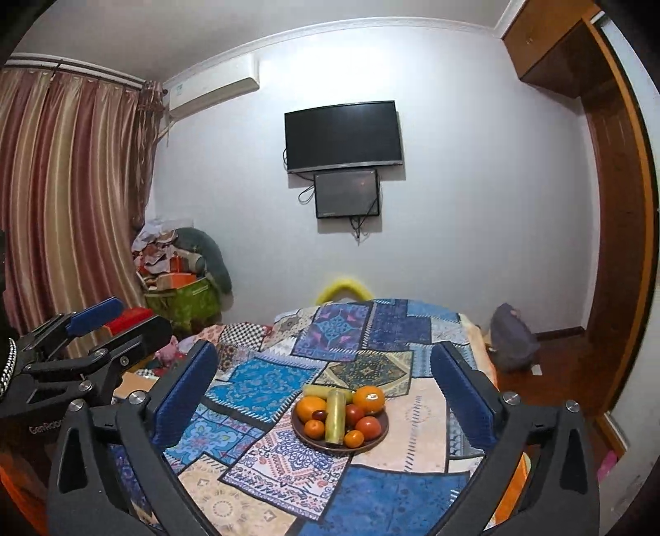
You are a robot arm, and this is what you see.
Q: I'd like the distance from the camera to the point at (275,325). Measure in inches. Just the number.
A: 40.4
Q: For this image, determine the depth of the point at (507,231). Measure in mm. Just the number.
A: 1357
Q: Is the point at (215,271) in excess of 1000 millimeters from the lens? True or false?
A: True
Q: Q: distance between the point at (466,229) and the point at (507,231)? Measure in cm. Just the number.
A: 32.2
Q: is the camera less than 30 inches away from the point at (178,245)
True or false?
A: False
